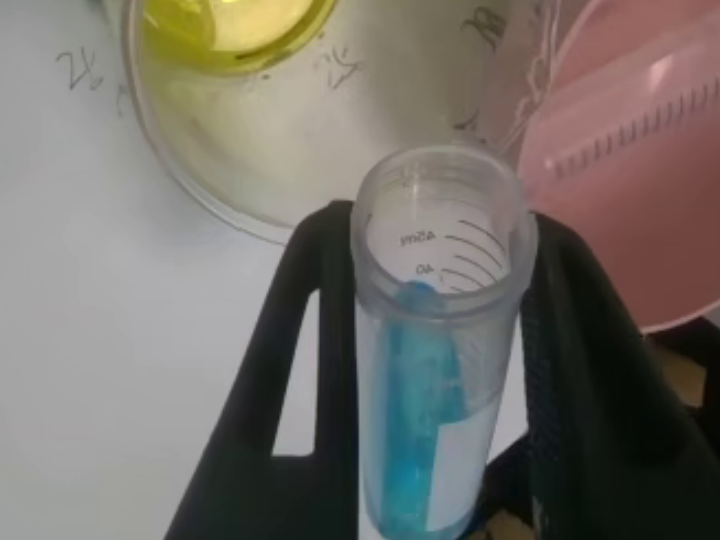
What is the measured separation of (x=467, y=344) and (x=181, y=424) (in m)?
0.205

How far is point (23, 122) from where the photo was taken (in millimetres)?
207

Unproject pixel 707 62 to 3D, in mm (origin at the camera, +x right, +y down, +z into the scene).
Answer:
(127, -75, 256)

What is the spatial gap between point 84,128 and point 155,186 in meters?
0.028

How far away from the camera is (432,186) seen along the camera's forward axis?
122 millimetres

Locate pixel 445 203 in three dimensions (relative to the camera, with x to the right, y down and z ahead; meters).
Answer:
(0.015, -0.011, 0.122)

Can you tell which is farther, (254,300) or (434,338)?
(254,300)

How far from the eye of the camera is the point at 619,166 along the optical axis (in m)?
0.273

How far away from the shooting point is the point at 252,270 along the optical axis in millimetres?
264

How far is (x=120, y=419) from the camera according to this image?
0.911ft

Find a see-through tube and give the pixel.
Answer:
[679, 71]

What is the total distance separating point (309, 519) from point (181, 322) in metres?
0.201

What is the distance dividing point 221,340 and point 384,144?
3.82 inches

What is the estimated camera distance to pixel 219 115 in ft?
0.749

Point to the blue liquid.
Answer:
(415, 422)

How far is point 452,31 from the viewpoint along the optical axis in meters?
0.244

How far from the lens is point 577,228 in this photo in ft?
0.922

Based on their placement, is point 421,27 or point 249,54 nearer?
point 249,54
